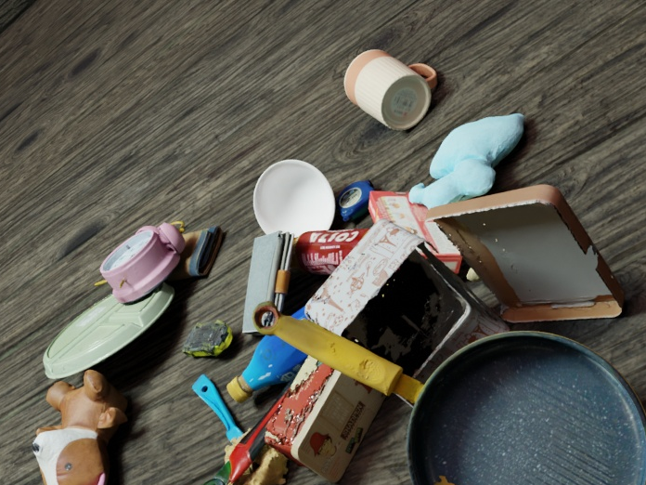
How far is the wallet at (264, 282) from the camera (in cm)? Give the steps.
Edges: (268, 233), (256, 332)
Actual span ≈ 12.8 cm
Span in pixels = √((268 - 256)² + (332 - 233)²) = 100 px
Focal length ≈ 850 px
Distance = focal length · actual span / span in pixels = 850 · 12.8 / 100 = 108.8 cm
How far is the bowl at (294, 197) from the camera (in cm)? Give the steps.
Edges: (252, 197), (334, 197)
Actual span ≈ 11.2 cm
Span in pixels = 334 - 252 = 82 px
Distance = focal length · actual span / span in pixels = 850 · 11.2 / 82 = 116.1 cm
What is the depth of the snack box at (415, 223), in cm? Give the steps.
Edges: (368, 199), (462, 258)
Actual span ≈ 12.9 cm
Span in pixels = √((462 - 368)² + (258 - 199)²) = 111 px
Distance = focal length · actual span / span in pixels = 850 · 12.9 / 111 = 98.8 cm
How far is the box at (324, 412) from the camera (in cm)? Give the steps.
Edges: (347, 376), (297, 464)
Actual span ≈ 11.0 cm
Span in pixels = √((347 - 297)² + (464 - 376)²) = 101 px
Distance = focal length · actual span / span in pixels = 850 · 11.0 / 101 = 92.6 cm
